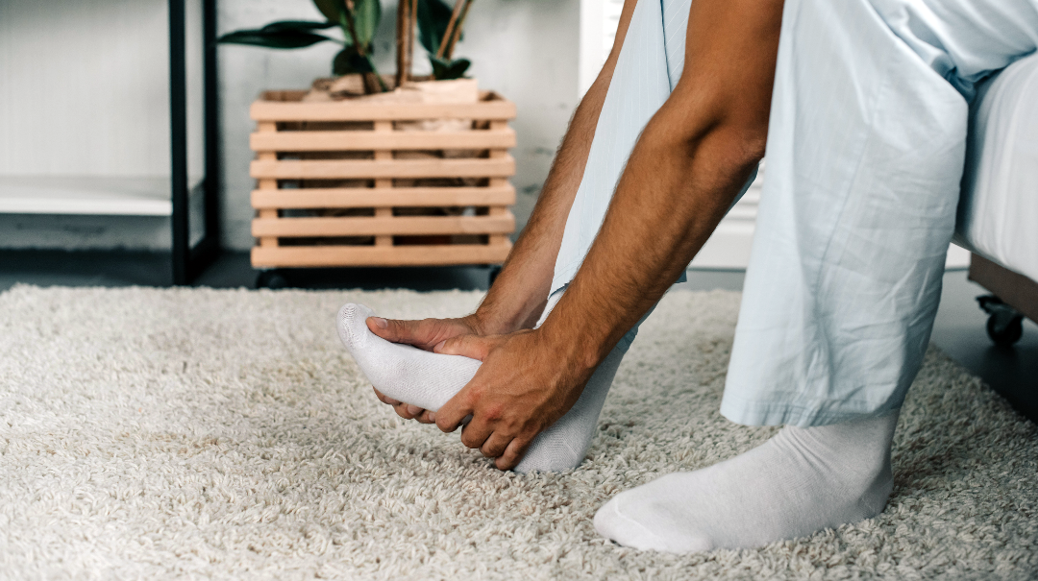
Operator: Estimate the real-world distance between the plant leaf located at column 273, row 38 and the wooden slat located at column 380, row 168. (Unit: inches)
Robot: about 9.3 inches
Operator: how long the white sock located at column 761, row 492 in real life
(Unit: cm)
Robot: about 26.3 centimetres
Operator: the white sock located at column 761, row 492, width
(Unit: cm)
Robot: about 8.1 centimetres
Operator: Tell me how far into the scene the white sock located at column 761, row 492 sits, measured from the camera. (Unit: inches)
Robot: about 40.5 inches
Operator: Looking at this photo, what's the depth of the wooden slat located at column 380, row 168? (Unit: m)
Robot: about 1.691 metres
